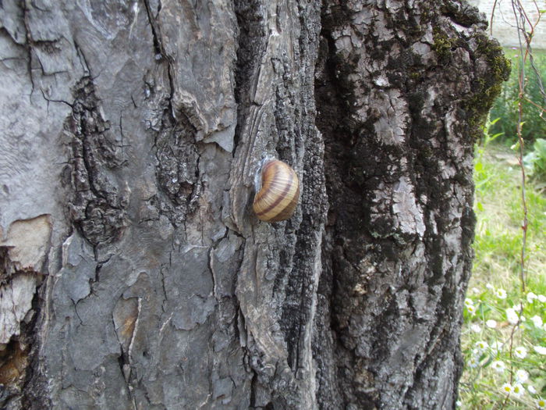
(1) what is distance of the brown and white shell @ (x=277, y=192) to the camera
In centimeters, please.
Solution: 35.8
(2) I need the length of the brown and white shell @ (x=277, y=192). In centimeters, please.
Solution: 3.8
